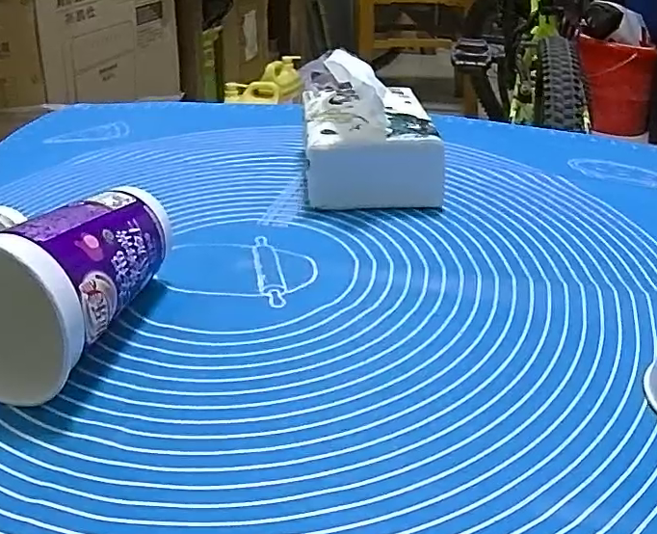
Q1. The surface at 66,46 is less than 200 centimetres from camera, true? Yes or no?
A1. Yes.

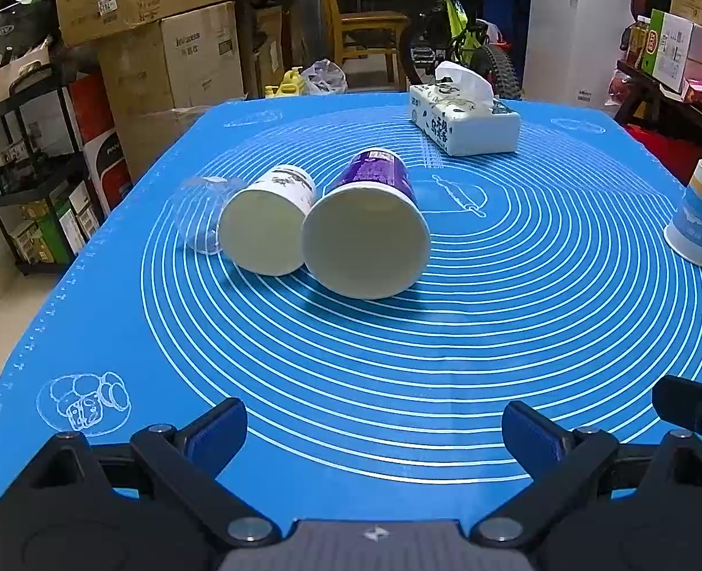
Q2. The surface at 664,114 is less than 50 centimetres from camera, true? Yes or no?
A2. No.

